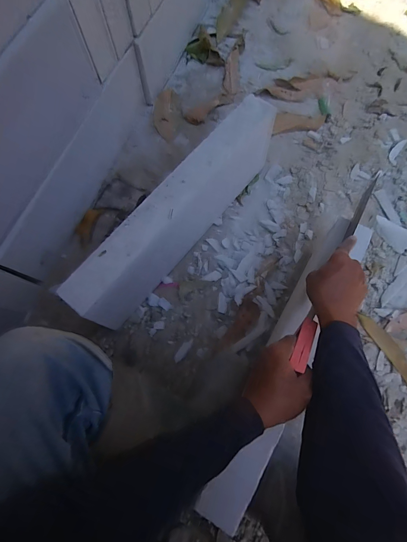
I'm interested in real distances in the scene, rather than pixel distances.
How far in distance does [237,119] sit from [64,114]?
1.158ft

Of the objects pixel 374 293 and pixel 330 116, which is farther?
pixel 330 116

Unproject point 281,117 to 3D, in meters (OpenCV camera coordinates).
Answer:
(0.223, -0.441, 0.856)

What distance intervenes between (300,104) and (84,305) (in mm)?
842

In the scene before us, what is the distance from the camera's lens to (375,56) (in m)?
0.957

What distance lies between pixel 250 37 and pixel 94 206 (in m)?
0.740

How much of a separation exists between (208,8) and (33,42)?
76.5 centimetres

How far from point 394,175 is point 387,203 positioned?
0.090m

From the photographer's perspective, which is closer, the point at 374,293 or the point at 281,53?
the point at 374,293

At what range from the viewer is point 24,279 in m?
0.676

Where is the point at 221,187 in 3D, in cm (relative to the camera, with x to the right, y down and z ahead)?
(4.4, -20.0, 71.1)

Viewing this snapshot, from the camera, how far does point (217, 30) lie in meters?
0.966

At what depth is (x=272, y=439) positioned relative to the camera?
0.495m

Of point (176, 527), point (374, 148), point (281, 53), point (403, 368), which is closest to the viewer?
point (176, 527)

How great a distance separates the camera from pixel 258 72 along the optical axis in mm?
932

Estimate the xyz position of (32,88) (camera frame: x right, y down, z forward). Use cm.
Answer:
(-29.9, -32.1, 52.3)

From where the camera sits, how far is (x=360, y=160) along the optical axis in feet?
2.841

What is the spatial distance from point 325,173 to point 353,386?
685mm

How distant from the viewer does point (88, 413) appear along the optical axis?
14.52 inches

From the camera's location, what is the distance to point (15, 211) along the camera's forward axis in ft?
1.913

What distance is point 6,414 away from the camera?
12.02 inches

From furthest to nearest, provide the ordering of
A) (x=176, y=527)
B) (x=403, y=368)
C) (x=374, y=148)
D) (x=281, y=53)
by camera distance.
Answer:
1. (x=281, y=53)
2. (x=374, y=148)
3. (x=403, y=368)
4. (x=176, y=527)

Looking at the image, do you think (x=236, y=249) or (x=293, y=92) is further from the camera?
(x=293, y=92)
